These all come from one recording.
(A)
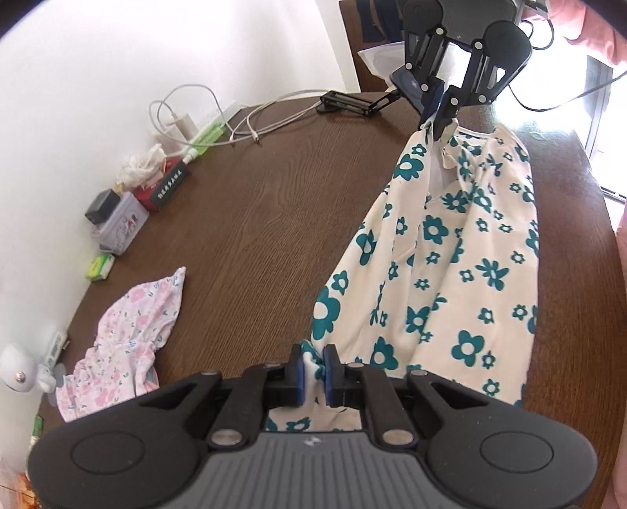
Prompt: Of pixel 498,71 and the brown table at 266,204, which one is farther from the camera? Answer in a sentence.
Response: Of the brown table at 266,204 and pixel 498,71, the one farther from the camera is the brown table at 266,204.

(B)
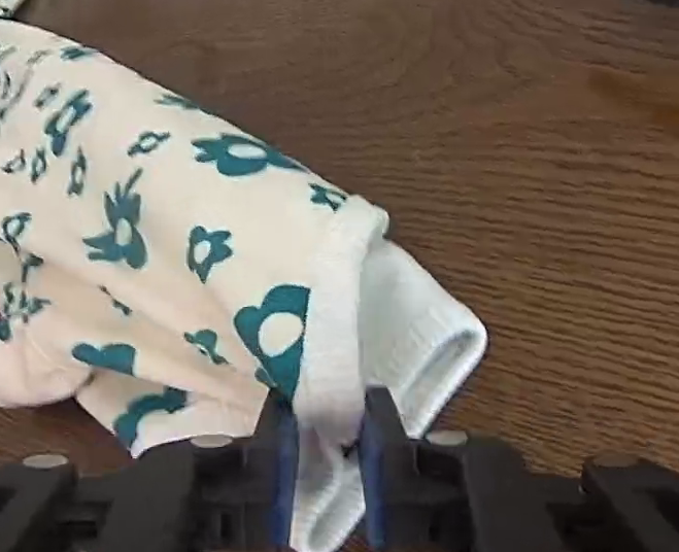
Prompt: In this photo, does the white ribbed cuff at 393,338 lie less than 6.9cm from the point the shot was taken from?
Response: No.

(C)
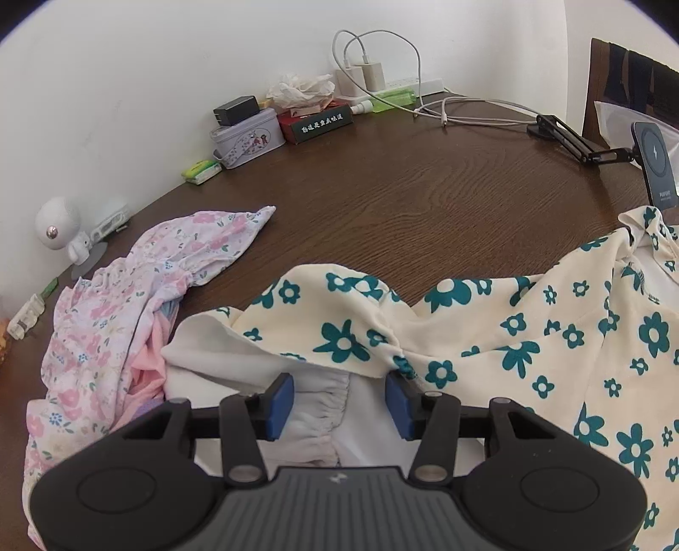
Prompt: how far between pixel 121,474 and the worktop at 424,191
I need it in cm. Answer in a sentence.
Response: The vector from pixel 121,474 to the worktop at 424,191 has a length of 30.8cm.

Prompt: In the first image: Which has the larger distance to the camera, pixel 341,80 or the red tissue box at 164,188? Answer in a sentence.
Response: Of the two, pixel 341,80 and the red tissue box at 164,188, the farther is pixel 341,80.

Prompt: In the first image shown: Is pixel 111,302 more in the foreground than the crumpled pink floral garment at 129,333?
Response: No.

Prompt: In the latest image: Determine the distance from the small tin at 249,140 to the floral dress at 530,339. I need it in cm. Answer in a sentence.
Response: As the crow flies, the small tin at 249,140 to the floral dress at 530,339 is 45.3cm.

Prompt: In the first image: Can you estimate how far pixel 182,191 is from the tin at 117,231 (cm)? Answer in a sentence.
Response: The 3D distance between the tin at 117,231 and pixel 182,191 comes to 14.3cm.

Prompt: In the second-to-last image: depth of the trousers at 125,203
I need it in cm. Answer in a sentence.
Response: Looking through the camera, the trousers at 125,203 are about 21.4cm away.

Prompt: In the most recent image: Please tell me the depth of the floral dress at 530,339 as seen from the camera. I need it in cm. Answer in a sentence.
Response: From the lens, the floral dress at 530,339 is about 15.1cm away.

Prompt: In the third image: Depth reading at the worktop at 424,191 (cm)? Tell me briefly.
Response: Measured from the camera, the worktop at 424,191 is 28.5cm away.

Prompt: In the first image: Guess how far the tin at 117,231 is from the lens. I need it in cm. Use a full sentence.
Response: The distance between the camera and the tin at 117,231 comes out to 43.3cm.

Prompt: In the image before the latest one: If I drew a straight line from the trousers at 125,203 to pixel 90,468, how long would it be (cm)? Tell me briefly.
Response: From the trousers at 125,203 to pixel 90,468 it is 7.7cm.

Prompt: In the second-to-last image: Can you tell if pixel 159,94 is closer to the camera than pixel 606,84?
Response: No.

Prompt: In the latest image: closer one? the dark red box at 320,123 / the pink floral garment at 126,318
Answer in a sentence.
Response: Of the dark red box at 320,123 and the pink floral garment at 126,318, the one in front from the camera's view is the pink floral garment.

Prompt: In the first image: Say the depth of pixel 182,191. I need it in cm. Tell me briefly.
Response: The range from the camera to pixel 182,191 is 48.5cm.

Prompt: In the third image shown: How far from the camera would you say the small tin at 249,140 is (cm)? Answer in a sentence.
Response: The distance between the lens and the small tin at 249,140 is 42.0cm.

